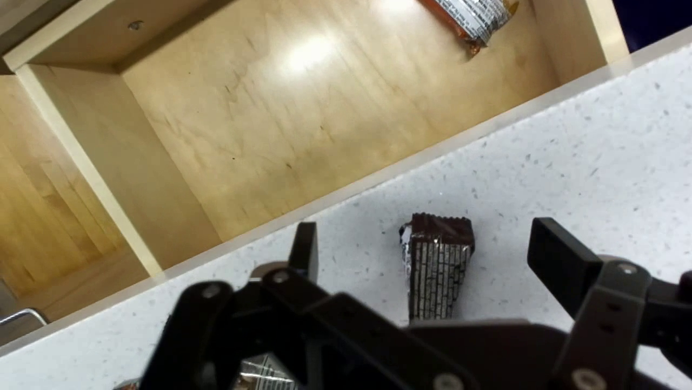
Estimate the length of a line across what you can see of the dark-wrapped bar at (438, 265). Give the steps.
Actual size ≈ 2.9 cm
Edge pixels: (405, 269), (468, 262)
Size in the image = √((468 - 405)² + (269 - 262)²) = 63 px
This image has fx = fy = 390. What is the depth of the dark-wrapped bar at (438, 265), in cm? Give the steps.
Distance from the camera = focal length × actual size / size in the image = 390 × 2.9 / 63 = 18.0 cm
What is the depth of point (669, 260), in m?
0.195
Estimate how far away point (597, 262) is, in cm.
11.9
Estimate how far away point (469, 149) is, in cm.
19.3
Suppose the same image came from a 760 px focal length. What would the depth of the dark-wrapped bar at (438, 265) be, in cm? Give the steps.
Distance from the camera = focal length × actual size / size in the image = 760 × 2.9 / 63 = 35.0 cm
